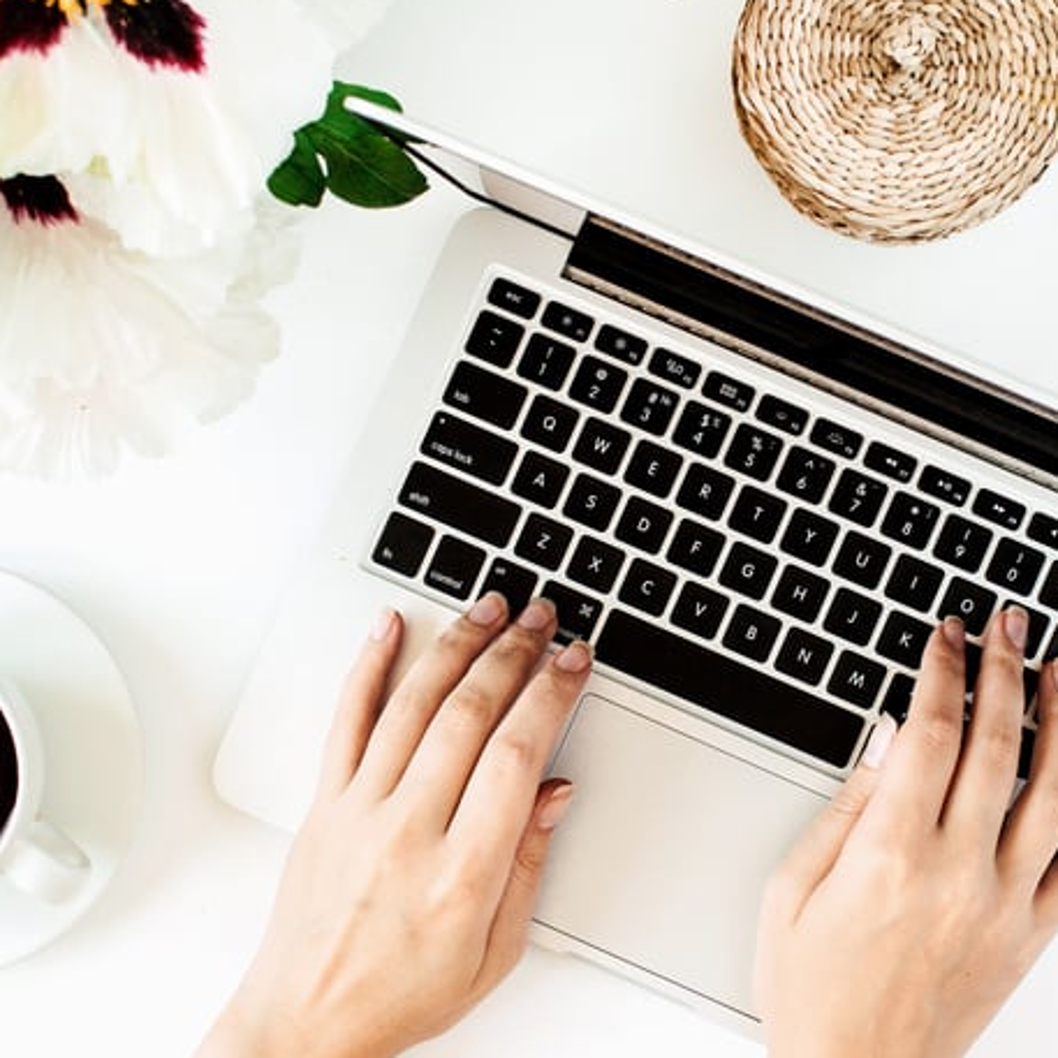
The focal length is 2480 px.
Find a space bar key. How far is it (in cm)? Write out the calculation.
Location: (728, 688)
Opposite edges: (598, 630), (855, 744)
Apparent span = √((855 - 598)² + (744 - 630)²) = 281 px
Actual span ≈ 9.4 cm
Depth = focal length × actual span / apparent span = 2480 × 9.4 / 281 = 83.0 cm
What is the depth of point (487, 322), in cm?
81.7
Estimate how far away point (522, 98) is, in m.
0.837
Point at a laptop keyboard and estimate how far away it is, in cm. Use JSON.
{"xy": [781, 542], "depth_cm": 82.0}
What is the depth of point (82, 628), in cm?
84.3
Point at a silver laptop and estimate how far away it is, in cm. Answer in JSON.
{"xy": [790, 598], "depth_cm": 82.2}
